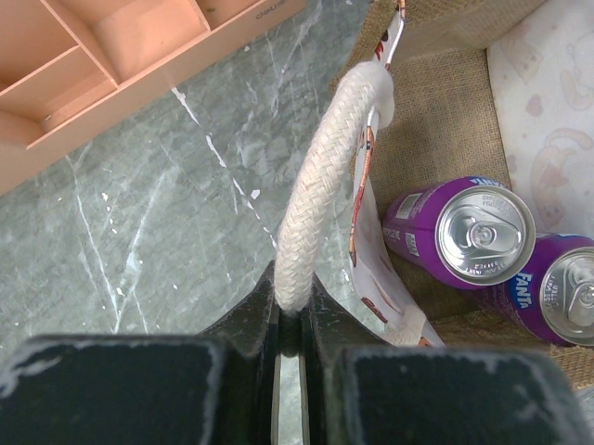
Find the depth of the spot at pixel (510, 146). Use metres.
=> 0.290 metres
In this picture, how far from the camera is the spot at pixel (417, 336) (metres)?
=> 0.161 metres
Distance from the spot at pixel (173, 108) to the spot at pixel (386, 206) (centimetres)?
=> 19.7 centimetres
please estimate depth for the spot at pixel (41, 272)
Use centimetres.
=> 31.1 centimetres
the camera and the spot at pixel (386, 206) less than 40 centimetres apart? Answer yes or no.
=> yes
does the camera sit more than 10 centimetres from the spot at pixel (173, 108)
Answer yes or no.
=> yes
